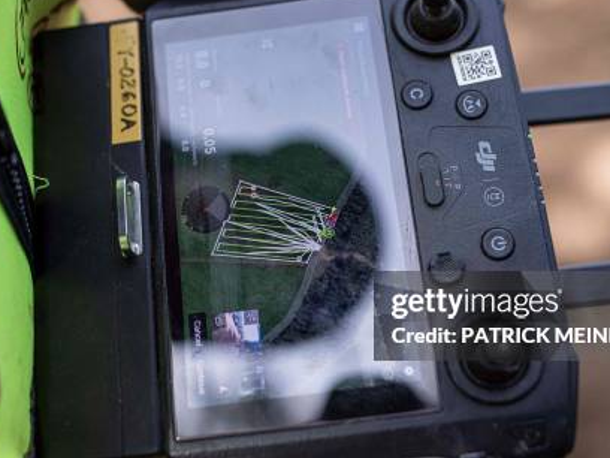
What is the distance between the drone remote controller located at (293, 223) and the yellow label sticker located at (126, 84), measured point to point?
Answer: About 7.4cm
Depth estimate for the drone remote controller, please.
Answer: About 44.5cm
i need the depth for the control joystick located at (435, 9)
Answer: About 45.8cm
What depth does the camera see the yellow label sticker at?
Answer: About 46.9cm
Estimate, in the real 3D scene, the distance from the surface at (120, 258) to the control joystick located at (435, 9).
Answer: About 12.7cm
